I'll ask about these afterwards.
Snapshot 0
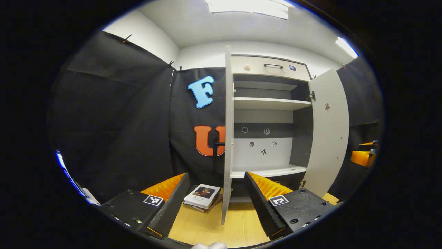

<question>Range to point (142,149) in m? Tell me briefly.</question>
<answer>It's about 0.654 m away.</answer>
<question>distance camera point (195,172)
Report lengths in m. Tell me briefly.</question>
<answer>Roughly 0.898 m.</answer>
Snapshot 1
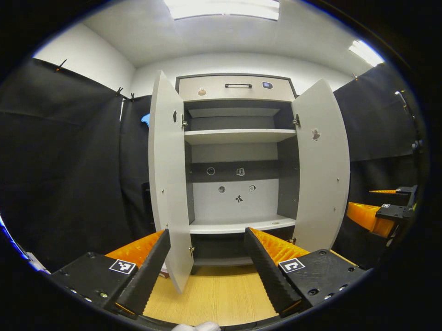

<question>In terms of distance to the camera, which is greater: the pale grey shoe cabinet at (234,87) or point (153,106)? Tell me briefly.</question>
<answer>The pale grey shoe cabinet at (234,87) is more distant.</answer>
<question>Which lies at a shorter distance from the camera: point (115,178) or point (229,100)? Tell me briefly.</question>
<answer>I'd say point (229,100).</answer>
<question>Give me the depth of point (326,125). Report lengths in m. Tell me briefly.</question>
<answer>It's about 0.326 m away.</answer>
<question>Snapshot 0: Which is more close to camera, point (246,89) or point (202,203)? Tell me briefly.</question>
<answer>Point (202,203) sits closer.</answer>
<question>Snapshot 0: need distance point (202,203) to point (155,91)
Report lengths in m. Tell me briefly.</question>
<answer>I get 0.992 m.</answer>
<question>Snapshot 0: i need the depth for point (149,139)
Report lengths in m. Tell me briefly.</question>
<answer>0.728 m from the camera.</answer>
